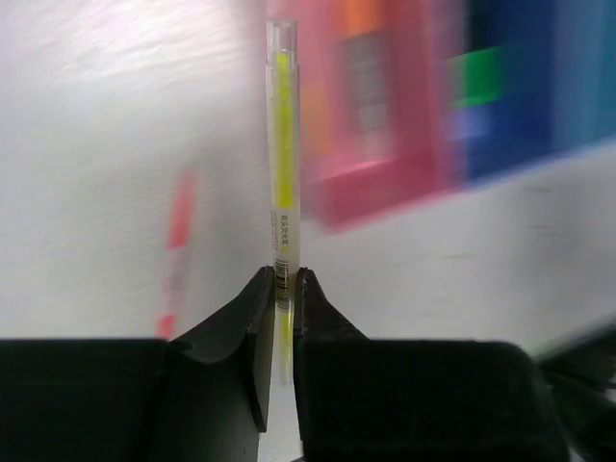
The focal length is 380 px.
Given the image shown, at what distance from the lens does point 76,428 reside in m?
0.030

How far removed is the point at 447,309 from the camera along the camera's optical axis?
33.4 centimetres

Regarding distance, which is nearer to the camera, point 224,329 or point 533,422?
point 533,422

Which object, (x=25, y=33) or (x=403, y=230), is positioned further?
(x=403, y=230)

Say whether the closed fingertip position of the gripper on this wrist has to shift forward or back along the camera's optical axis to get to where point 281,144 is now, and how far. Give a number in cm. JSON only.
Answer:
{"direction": "back", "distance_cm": 3.2}

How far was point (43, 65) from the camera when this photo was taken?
19.4cm

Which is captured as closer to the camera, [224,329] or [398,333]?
[224,329]

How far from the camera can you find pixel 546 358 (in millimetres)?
394

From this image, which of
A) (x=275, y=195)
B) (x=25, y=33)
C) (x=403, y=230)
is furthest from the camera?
(x=403, y=230)

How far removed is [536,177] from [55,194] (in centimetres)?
35.6

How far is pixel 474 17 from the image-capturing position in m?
0.225

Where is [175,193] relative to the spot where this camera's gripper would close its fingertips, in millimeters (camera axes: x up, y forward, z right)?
(42, 85, -72)

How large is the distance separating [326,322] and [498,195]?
276 mm

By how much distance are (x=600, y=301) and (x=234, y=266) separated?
393mm

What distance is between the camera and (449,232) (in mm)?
307

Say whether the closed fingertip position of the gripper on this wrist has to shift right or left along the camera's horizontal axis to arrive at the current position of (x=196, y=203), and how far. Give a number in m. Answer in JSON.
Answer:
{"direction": "left", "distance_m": 0.061}

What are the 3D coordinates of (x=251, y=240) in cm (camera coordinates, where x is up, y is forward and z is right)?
(-0.4, 25.9, -3.3)

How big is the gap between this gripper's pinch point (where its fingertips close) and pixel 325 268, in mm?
136

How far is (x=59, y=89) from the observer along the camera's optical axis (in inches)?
7.86

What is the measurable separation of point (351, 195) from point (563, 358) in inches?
13.22

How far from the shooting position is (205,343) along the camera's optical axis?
0.076 m

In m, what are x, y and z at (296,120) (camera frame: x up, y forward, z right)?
(0.035, 0.116, -0.001)

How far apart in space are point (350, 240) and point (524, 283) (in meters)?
0.193

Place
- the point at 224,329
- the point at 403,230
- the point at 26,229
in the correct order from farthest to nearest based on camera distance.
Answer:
1. the point at 403,230
2. the point at 26,229
3. the point at 224,329

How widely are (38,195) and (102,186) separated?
3.4 centimetres

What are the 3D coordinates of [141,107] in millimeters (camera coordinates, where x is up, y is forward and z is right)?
(72, 214, -91)

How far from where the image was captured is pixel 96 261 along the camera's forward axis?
9.17 inches
